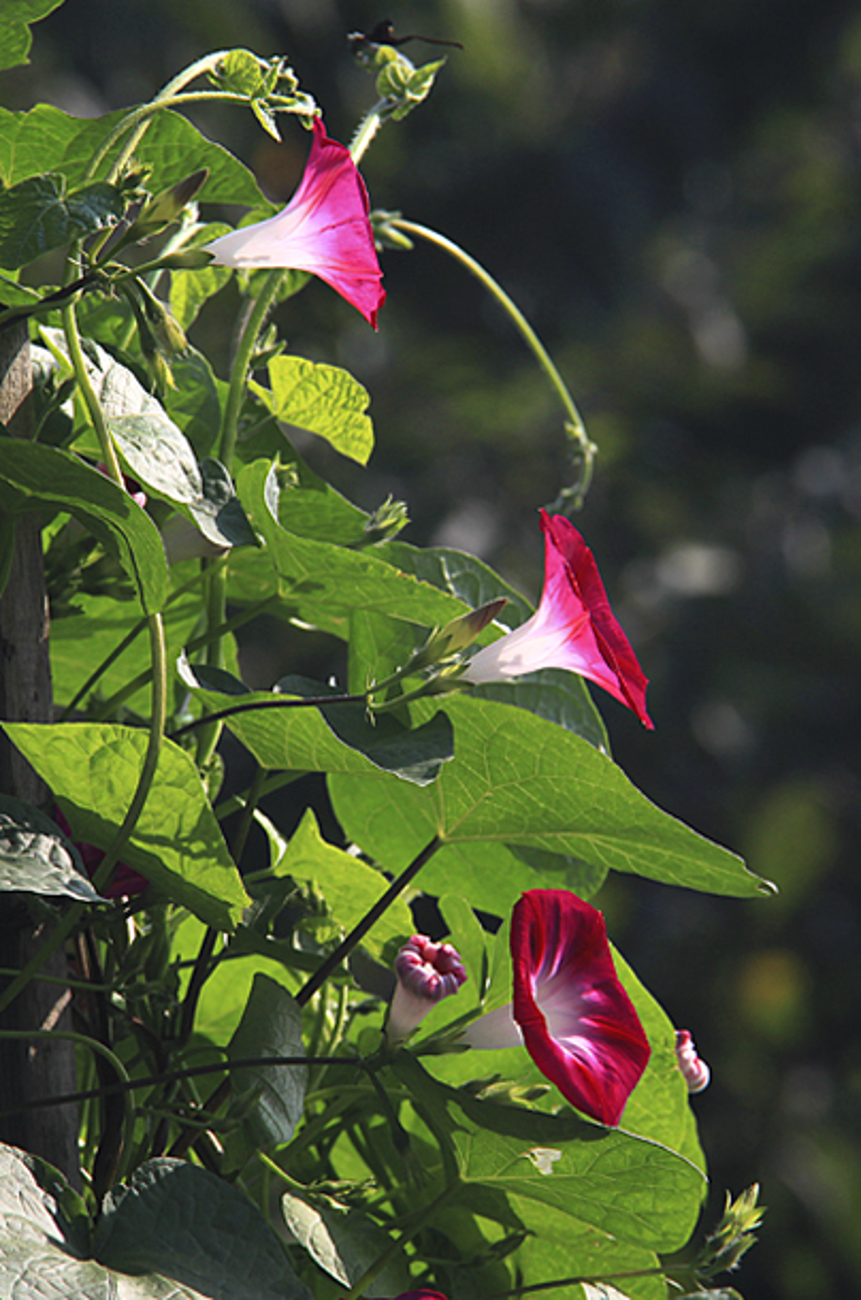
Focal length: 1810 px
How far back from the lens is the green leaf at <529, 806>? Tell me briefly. About 407 millimetres from the camera.
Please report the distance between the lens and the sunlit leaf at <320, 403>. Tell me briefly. The depth is 455 millimetres.
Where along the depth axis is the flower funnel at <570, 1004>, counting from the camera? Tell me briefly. That's 405 millimetres.
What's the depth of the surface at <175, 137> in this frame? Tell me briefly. Somewhere near 404 millimetres.
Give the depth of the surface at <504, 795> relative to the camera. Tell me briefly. I'd estimate 407 millimetres.
